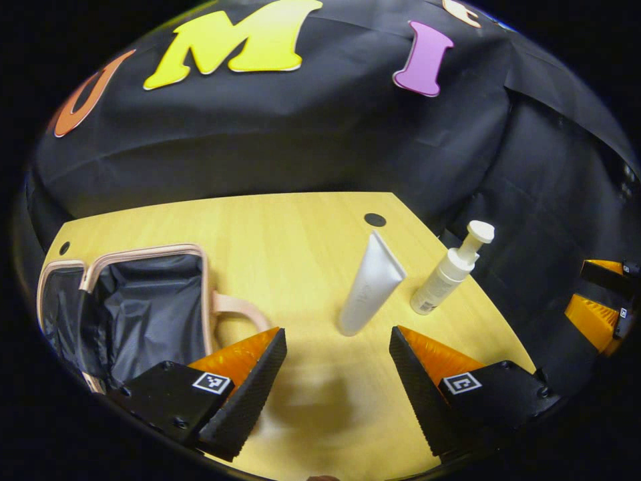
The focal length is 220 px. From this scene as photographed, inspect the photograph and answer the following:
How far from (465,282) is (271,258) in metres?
0.377

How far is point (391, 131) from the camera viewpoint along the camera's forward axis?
436 mm

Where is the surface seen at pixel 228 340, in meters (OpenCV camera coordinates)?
(-0.119, 0.140, 0.221)

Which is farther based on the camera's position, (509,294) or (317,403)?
(509,294)

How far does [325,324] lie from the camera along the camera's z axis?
263mm

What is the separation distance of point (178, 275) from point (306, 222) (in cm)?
27.4

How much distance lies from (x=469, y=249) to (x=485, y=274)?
0.612m

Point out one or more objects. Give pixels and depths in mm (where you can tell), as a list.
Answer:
- wooden table (291, 227): 422 mm
- pink suitcase (141, 304)
- white tube (372, 284)
- white pump bottle (449, 274): 222 mm

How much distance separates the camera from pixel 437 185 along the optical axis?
58.8 cm

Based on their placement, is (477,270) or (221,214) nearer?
(221,214)

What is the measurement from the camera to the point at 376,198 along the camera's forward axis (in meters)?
0.568

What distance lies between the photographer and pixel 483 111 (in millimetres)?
388

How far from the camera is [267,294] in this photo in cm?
29.2

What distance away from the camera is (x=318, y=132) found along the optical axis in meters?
0.408

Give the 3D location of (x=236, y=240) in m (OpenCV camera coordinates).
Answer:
(-0.157, -0.001, 0.374)

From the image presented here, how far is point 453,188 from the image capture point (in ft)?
2.003

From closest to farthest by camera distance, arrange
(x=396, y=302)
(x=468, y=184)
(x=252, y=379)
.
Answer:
(x=252, y=379) → (x=396, y=302) → (x=468, y=184)

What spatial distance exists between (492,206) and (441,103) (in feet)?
1.373
